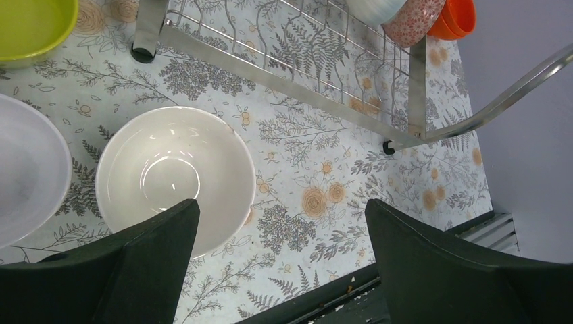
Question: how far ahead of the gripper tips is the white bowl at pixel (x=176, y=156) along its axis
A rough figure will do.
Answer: The approach-axis offset between the TCP and the white bowl at pixel (x=176, y=156) is 10 cm.

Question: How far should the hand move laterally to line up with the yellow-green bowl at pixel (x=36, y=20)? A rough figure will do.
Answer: Centering the tool tip on the yellow-green bowl at pixel (x=36, y=20) calls for a sideways translation of 22 cm to the left.

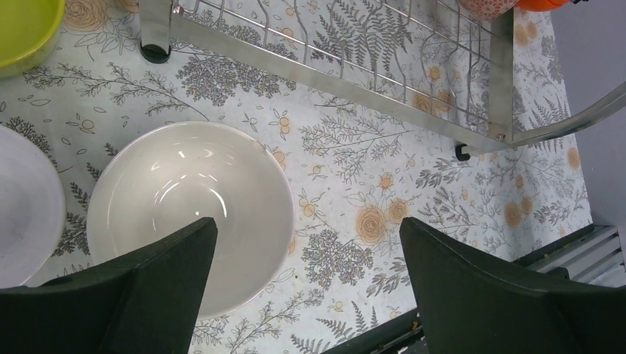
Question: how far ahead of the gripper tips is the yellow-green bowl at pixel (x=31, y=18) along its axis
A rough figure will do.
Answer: The approach-axis offset between the TCP and the yellow-green bowl at pixel (x=31, y=18) is 15 cm.

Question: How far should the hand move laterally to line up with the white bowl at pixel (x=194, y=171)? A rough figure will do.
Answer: Centering the tool tip on the white bowl at pixel (x=194, y=171) calls for a sideways translation of 9 cm to the left.

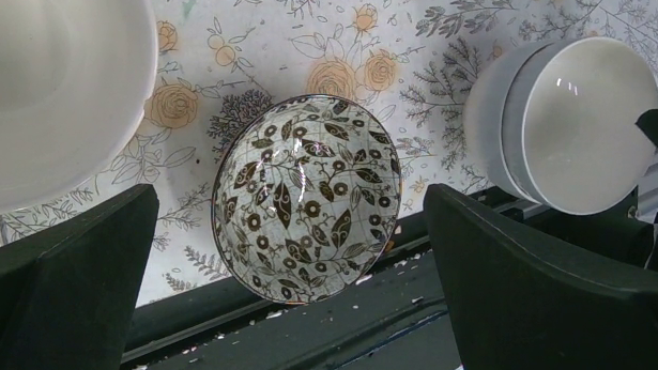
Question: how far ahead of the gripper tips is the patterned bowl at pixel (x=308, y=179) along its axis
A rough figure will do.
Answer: The approach-axis offset between the TCP and the patterned bowl at pixel (x=308, y=179) is 9 cm.

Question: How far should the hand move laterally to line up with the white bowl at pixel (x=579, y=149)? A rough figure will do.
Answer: Centering the tool tip on the white bowl at pixel (x=579, y=149) calls for a sideways translation of 21 cm to the right.

